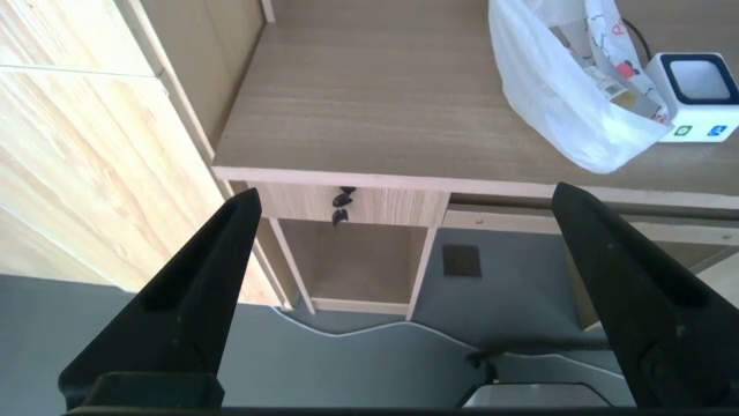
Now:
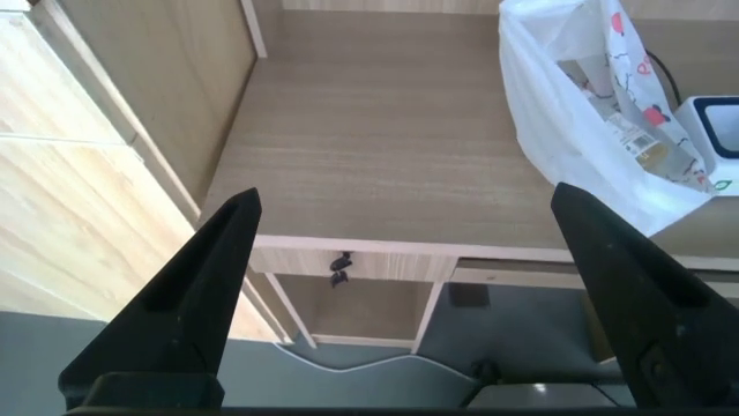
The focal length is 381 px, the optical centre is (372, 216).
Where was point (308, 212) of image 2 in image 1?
[314, 150]
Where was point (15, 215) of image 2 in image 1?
[43, 158]
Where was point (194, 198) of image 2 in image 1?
[209, 140]
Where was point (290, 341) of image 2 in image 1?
[290, 307]
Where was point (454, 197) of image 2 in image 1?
[445, 140]
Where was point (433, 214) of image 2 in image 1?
[426, 153]
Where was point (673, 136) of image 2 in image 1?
[641, 87]
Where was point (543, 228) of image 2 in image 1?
[524, 166]
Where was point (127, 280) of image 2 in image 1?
[140, 232]
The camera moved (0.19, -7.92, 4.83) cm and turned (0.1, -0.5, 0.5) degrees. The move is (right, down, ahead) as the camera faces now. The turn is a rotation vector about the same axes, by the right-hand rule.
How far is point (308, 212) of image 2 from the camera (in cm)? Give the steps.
In image 1: (314, 150)
Lens distortion: small
Without the rotation = (314, 150) rotated by (-0.1, 0.5, -0.5) degrees = (317, 151)
Disparity in y = 151 - 212 = -61 px
Pixels from centre = 151 - 216 = -65 px
Depth = (focal length * move down - pixels from centre * move ahead) / disparity = (381 * (-7.92) - (-65) * 4.83) / (-61) = (-3017.52 - (-313.95)) / (-61) = -2703.57 / (-61) = 44.3 cm
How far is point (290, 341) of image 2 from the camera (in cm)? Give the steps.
In image 1: (290, 307)
Lens distortion: small
Without the rotation = (290, 307) rotated by (-0.1, 0.5, -0.5) degrees = (294, 308)
Disparity in y = 308 - 341 = -33 px
Pixels from centre = 308 - 216 = 92 px
Depth = (focal length * move down - pixels from centre * move ahead) / disparity = (381 * (-7.92) - 92 * 4.83) / (-33) = (-3017.52 - 444.36) / (-33) = -3461.88 / (-33) = 104.9 cm
